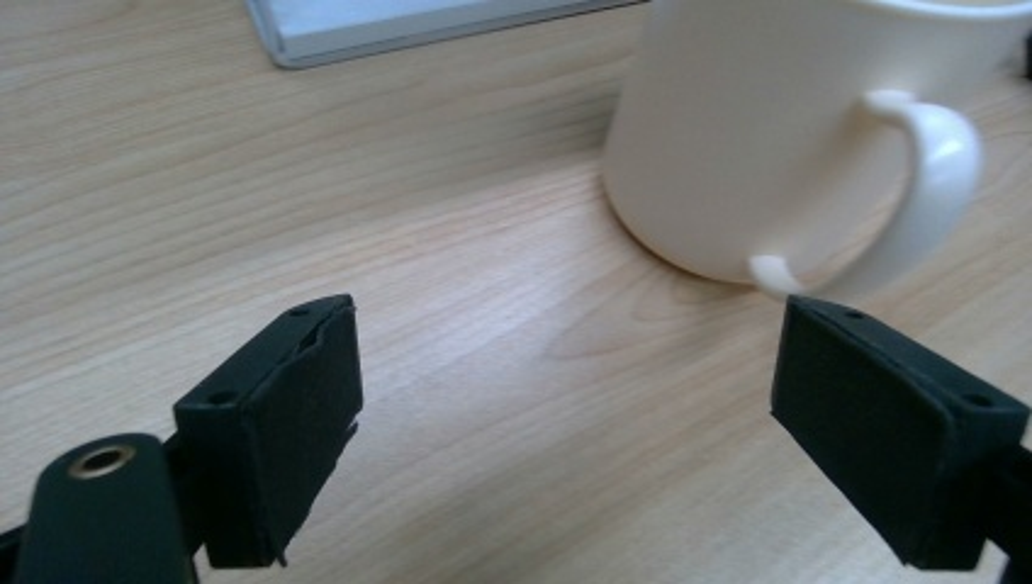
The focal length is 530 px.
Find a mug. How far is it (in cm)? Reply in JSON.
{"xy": [753, 135], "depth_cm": 12.4}
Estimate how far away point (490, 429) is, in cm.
14.0
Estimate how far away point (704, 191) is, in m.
0.142
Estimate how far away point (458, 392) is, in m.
0.145
